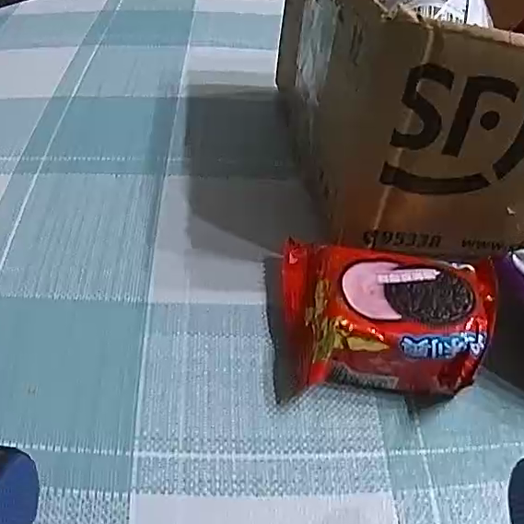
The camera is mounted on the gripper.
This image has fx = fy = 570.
Longest visible extent of the red Oreo packet near (388, 320)?
(A) 22.5 cm
(B) 5.2 cm
(C) 13.8 cm
(D) 8.5 cm
D
Length of the straight line joining the cardboard box near (438, 137) and the red Oreo packet near (388, 320)?
(A) 7.5 cm
(B) 4.0 cm
A
For my lab report, what is the width of the red Oreo packet near (388, 320)?
(A) 3.8 cm
(B) 5.6 cm
B
